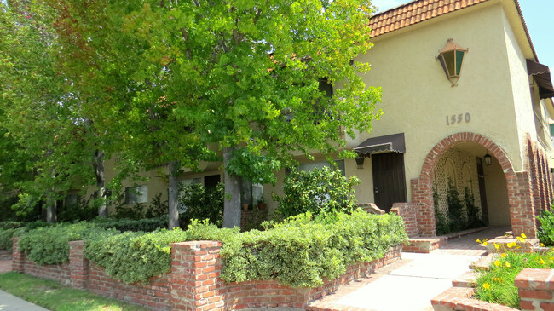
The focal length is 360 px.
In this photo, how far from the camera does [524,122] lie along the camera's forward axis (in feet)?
34.8

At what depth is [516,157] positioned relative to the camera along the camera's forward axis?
369 inches

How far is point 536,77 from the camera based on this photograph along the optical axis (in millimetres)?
14305

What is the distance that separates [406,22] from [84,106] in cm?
991

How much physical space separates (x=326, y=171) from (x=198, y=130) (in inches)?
138

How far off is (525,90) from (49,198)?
1779 cm

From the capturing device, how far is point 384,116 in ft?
38.2

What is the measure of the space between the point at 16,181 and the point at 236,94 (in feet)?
48.1

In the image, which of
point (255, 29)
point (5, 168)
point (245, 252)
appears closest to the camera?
point (245, 252)

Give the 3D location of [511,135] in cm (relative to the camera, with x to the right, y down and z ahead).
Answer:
(612, -53, 945)

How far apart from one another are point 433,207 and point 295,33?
20.7ft

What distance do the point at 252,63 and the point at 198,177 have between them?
32.6ft

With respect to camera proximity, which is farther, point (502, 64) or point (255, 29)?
point (502, 64)

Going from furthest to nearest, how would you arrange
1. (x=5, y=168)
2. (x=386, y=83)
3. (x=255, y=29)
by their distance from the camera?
(x=5, y=168) > (x=386, y=83) > (x=255, y=29)

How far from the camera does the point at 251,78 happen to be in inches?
319

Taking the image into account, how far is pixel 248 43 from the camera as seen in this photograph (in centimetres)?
886

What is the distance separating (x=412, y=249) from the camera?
31.4 feet

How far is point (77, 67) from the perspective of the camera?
31.6ft

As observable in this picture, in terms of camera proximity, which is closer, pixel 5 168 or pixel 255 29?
pixel 255 29

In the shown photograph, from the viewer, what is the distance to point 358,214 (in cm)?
753

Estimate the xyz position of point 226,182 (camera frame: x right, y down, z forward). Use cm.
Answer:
(-129, 69, 920)

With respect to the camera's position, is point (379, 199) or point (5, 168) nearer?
point (379, 199)

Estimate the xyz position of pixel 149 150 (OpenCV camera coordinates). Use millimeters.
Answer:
(-3972, -159, 11305)
